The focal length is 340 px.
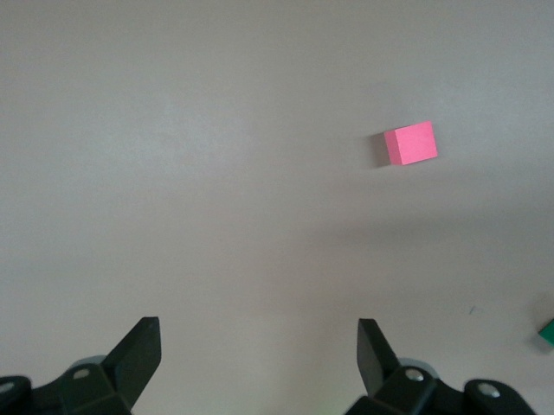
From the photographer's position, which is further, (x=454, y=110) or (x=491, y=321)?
(x=491, y=321)

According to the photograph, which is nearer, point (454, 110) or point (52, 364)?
point (454, 110)

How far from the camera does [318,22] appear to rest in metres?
0.566

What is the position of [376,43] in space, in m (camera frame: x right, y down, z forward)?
(0.166, -0.287, 0.570)

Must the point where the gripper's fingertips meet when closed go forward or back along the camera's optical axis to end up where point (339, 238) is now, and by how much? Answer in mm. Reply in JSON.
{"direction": "forward", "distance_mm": 465}

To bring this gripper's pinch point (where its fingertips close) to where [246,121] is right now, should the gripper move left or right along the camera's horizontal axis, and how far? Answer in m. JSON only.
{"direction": "left", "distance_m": 0.049}

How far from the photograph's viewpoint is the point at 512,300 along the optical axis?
64.5 centimetres

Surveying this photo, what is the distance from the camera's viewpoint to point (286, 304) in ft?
2.144

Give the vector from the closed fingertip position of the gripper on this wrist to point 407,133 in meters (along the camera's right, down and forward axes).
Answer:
(0.215, -0.187, 0.373)

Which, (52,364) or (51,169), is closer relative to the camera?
(51,169)

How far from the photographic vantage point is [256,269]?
2.105ft

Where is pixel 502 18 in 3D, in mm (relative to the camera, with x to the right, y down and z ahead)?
(375, -324, 560)

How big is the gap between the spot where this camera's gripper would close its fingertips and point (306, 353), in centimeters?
55.7

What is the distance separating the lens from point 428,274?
2.096 ft

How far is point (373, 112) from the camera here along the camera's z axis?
1.933 feet

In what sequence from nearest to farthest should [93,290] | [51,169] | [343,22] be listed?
[343,22] → [51,169] → [93,290]

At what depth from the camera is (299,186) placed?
2.013ft

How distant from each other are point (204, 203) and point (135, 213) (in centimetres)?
13.3

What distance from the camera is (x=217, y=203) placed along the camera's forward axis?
2.037 feet

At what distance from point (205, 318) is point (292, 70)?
0.493 meters

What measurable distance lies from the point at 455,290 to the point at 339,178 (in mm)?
316

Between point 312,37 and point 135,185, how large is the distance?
0.411 metres

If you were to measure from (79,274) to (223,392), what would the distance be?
0.374 m

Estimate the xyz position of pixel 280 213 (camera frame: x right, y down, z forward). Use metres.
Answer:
(0.002, 0.004, 0.622)

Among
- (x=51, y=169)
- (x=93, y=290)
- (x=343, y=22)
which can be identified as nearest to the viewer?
(x=343, y=22)

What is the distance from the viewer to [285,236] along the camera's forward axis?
630mm

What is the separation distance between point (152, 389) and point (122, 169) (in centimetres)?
45.3
